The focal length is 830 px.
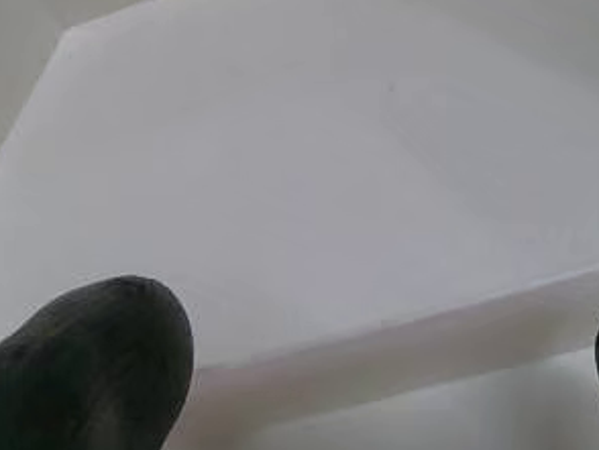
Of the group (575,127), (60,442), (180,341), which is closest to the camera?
(60,442)

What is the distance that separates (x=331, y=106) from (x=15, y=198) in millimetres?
75

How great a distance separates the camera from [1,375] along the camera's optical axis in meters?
0.073

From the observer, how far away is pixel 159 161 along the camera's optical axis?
0.602ft

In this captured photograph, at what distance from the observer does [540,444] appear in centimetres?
12.0

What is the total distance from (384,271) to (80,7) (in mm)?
112

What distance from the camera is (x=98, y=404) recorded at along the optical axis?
0.250 ft

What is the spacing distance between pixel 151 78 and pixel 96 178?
28mm

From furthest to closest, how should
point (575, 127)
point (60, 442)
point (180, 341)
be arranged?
point (575, 127) > point (180, 341) > point (60, 442)

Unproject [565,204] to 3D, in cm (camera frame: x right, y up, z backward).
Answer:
(4.8, 0.4, -14.8)

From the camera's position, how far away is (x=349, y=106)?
0.573ft

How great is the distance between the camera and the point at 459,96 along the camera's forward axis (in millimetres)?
168

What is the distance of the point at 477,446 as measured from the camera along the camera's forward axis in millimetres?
123

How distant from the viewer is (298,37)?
190 millimetres

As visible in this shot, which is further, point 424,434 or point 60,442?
point 424,434

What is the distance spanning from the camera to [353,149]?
0.168 m

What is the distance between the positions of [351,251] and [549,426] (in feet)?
0.166

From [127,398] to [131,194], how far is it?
0.102m

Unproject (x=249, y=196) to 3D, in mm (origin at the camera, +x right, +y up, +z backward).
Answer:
(-10, 6, -170)

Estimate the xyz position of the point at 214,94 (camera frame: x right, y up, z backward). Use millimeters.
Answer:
(-19, 29, -188)

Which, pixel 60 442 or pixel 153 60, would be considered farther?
pixel 153 60

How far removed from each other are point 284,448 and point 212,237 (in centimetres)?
5.1

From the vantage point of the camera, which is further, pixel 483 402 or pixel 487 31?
pixel 487 31
